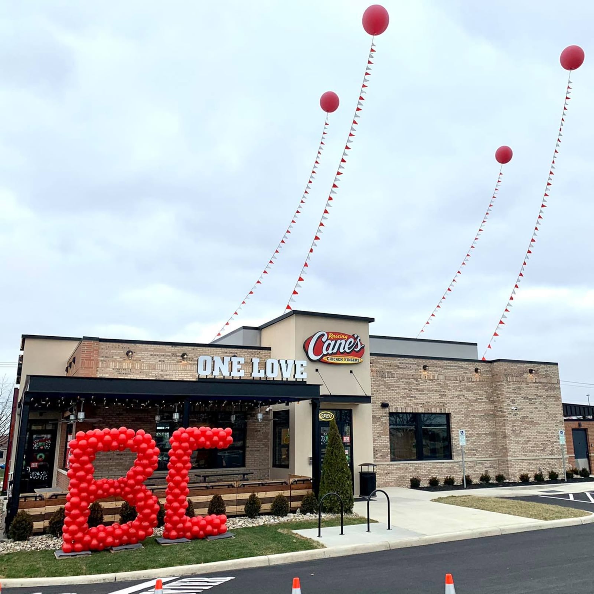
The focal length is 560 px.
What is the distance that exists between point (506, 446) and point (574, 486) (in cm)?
300

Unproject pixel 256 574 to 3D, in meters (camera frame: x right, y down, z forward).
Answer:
(-0.71, 4.88, 9.81)

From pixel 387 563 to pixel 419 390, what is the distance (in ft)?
45.7

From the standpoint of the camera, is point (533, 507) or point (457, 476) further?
point (457, 476)

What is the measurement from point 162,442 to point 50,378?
6908 mm

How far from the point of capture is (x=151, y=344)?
19.7m

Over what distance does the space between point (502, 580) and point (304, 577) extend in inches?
128

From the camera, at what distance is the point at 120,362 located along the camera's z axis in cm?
1908

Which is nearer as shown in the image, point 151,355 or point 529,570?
point 529,570

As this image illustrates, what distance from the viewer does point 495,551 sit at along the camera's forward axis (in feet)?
37.4

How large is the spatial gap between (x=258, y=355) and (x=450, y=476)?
968 cm

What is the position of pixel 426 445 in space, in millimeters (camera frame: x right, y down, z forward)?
(5512, 6301, 23703)

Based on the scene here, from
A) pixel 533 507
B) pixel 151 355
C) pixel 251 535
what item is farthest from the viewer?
pixel 151 355

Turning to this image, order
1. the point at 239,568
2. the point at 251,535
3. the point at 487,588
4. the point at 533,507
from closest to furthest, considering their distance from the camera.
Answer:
the point at 487,588 → the point at 239,568 → the point at 251,535 → the point at 533,507

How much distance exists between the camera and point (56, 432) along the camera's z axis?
21.8 m

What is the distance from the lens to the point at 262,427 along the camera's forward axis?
20516mm

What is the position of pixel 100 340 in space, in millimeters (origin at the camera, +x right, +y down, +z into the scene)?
(-6632, 1462, 18859)

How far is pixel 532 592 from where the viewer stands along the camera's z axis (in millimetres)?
8266

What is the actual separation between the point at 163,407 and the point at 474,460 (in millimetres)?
13848

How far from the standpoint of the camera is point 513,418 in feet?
83.0

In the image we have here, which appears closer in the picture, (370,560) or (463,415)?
(370,560)

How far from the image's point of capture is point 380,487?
72.1ft

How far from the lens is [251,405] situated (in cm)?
2017
